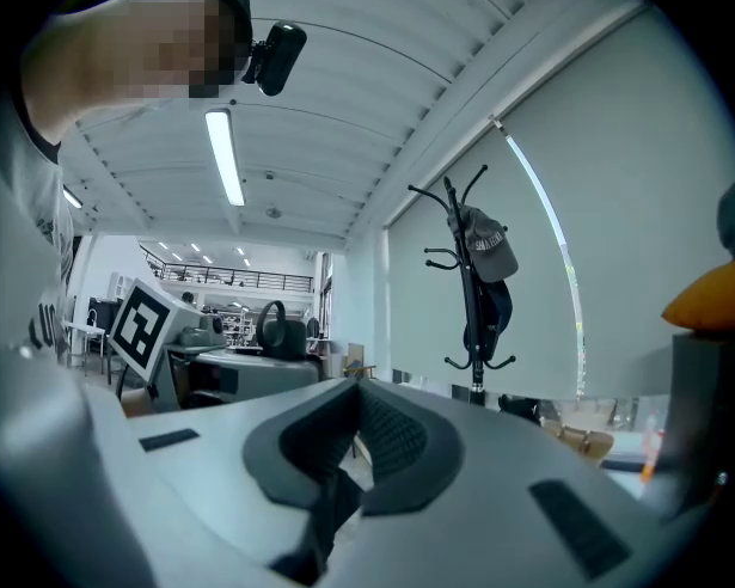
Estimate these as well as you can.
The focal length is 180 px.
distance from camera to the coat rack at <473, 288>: 0.50 meters.
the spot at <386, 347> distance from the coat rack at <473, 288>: 1.60 meters.
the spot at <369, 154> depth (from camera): 1.62 meters.
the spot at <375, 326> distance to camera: 1.99 meters.
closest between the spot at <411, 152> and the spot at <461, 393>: The spot at <461, 393>.
